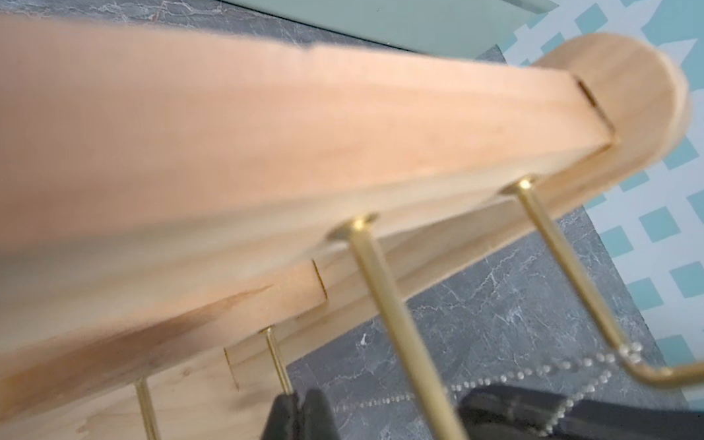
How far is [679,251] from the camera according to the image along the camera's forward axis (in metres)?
0.544

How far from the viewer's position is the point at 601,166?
0.286 feet

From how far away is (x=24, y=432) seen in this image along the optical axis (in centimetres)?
14.5

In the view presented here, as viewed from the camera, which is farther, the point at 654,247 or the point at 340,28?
the point at 654,247

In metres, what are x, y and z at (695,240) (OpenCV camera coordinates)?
(0.364, 0.017, 0.534)

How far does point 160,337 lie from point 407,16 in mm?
346

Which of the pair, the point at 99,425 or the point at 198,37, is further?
the point at 99,425

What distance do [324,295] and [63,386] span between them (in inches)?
3.03

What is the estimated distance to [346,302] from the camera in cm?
14.3

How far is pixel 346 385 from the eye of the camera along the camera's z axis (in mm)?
250

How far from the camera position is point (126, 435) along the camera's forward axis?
0.165 meters

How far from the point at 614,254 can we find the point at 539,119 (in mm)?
597

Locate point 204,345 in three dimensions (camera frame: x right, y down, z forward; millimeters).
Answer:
(-40, 31, 118)

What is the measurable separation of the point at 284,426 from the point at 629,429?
2.69 inches

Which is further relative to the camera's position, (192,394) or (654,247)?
(654,247)

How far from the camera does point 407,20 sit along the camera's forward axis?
0.386 m

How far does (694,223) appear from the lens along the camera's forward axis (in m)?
0.533

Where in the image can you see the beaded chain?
[522,377]
